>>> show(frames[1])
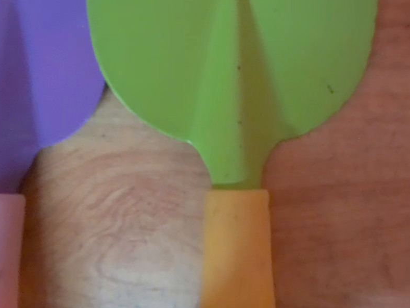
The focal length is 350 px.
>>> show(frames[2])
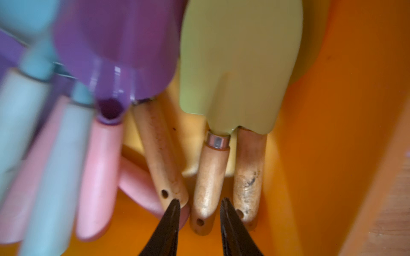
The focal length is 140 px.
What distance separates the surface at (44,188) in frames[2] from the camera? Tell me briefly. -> Depth: 97 millimetres.
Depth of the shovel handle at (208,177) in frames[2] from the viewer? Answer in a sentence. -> I'd estimate 113 millimetres.
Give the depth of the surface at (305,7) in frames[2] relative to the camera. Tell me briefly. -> Maybe 73 millimetres.
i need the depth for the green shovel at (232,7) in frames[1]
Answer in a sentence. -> The depth is 93 millimetres.
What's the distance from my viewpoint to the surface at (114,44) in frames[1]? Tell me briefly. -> Approximately 96 millimetres.
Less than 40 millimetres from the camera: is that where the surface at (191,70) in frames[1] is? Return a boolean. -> False
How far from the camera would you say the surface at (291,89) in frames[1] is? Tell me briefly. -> About 92 millimetres from the camera.
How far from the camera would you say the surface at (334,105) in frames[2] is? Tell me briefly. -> Estimated at 66 millimetres.
